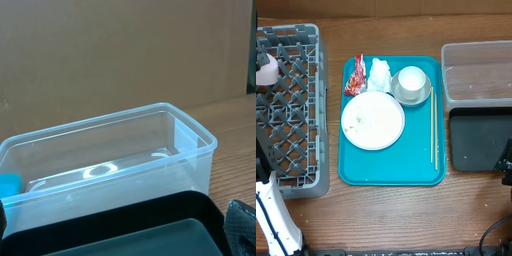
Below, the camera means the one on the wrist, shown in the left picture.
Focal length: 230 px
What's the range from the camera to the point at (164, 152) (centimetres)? I'd say 48 cm.
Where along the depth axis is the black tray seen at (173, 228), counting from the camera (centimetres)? That's 31 cm.
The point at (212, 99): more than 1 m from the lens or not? no
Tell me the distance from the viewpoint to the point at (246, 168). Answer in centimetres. About 40 cm.
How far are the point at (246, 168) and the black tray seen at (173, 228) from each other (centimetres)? 18 cm
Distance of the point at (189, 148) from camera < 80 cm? yes
